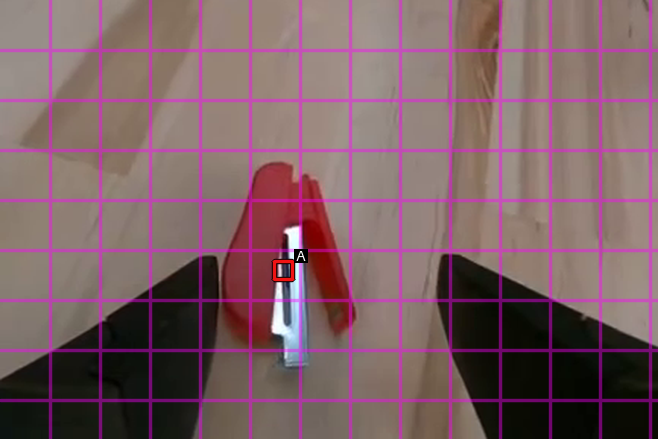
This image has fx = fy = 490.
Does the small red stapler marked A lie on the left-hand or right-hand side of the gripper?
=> left
